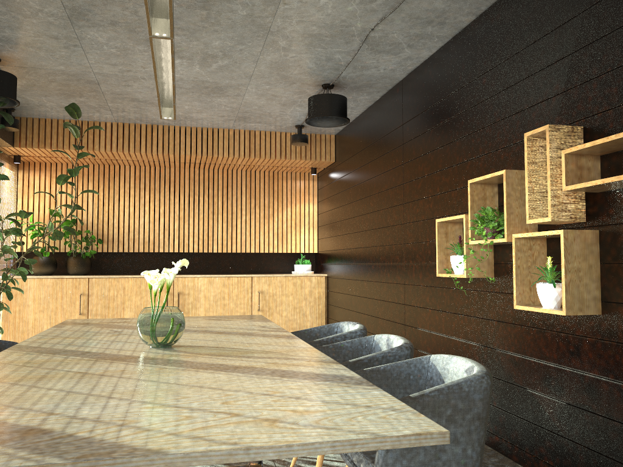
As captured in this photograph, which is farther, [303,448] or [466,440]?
[466,440]

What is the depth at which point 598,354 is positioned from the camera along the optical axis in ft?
10.3

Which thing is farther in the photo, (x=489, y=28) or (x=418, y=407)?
(x=489, y=28)

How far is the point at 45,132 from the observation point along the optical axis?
300 inches

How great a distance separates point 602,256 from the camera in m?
3.12

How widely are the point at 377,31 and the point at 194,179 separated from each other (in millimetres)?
5148

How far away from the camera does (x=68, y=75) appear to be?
232 inches

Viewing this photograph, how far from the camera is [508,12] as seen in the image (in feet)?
13.3

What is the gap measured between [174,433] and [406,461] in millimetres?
1202

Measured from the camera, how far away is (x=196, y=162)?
28.1 feet

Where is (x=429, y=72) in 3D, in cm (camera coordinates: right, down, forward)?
(117, -159, 535)

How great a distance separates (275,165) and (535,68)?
220 inches

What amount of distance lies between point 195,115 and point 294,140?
1.46 metres

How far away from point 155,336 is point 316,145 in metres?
5.78

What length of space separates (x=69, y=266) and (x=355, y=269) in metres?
4.35

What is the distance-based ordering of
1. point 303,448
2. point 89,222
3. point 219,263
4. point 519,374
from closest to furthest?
point 303,448 → point 519,374 → point 89,222 → point 219,263

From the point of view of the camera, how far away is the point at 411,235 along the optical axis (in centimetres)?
571

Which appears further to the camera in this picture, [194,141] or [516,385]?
[194,141]

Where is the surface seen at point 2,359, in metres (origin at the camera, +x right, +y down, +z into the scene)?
(-1.66, 0.68, 2.89)

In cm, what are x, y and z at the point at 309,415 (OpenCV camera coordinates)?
(-1, 61, 182)

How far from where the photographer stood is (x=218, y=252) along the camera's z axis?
30.1 feet

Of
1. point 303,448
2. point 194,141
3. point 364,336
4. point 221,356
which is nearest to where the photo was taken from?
point 303,448

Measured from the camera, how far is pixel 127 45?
5081 mm
